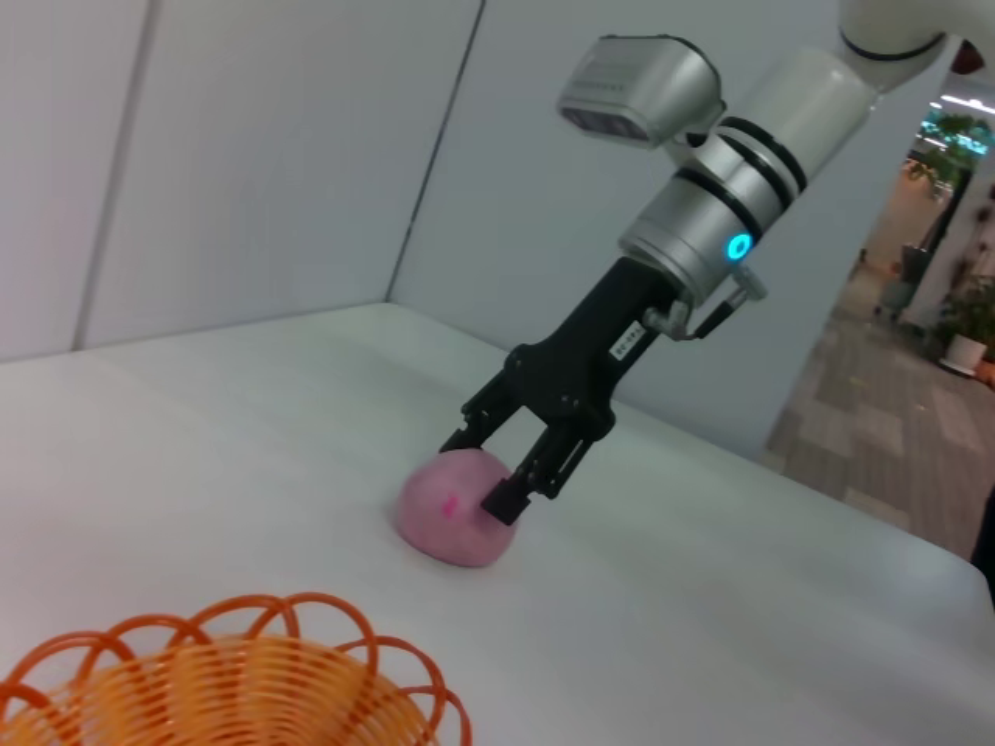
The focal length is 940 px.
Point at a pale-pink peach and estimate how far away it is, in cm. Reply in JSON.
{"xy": [442, 522], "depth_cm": 47.3}
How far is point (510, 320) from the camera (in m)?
0.893
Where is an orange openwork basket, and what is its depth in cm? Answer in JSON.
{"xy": [218, 684], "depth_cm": 31.3}
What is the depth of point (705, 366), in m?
0.845
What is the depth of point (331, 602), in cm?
34.2
